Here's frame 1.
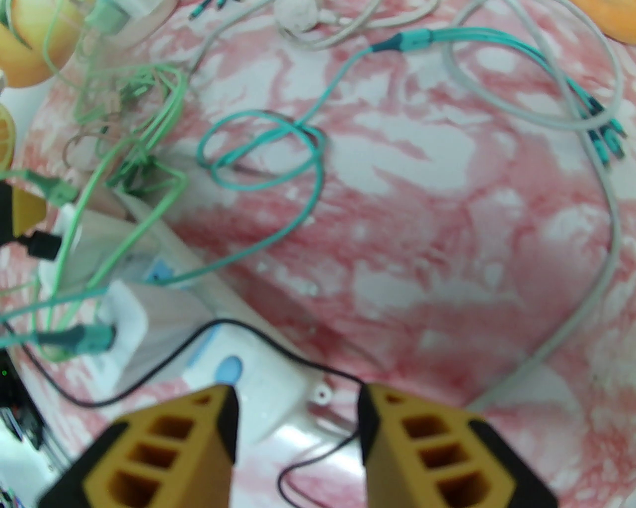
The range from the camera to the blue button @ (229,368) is 0.15 m.
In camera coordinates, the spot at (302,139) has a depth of 0.19 m.
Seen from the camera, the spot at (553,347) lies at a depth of 0.12 m.
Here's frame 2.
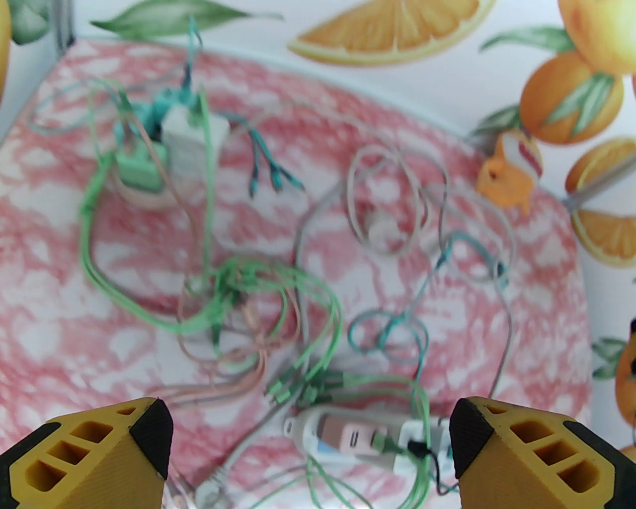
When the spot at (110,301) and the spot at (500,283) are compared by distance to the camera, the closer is the spot at (110,301).
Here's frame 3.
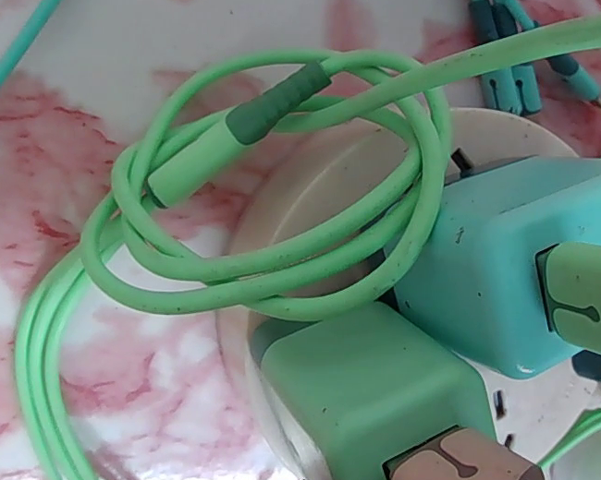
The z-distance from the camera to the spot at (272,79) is 0.14 m.
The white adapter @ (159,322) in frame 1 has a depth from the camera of 0.12 m.
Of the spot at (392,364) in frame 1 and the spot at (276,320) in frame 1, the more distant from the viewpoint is the spot at (276,320) in frame 1.
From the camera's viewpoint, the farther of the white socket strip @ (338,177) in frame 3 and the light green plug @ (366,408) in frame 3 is the white socket strip.
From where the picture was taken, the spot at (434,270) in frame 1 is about 0.16 m away.
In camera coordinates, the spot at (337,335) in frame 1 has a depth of 0.17 m.
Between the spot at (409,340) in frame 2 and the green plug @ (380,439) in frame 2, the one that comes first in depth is the green plug @ (380,439) in frame 2.
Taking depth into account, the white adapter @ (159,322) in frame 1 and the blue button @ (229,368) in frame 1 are 0.05 m apart.
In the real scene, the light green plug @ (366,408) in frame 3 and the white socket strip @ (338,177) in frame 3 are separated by 0.05 m, point to point.
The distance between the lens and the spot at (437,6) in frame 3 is 0.15 m.
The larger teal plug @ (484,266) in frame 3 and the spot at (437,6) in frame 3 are 0.09 m apart.
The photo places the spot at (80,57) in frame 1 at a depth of 0.37 m.
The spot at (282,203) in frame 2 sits 0.35 m from the camera.
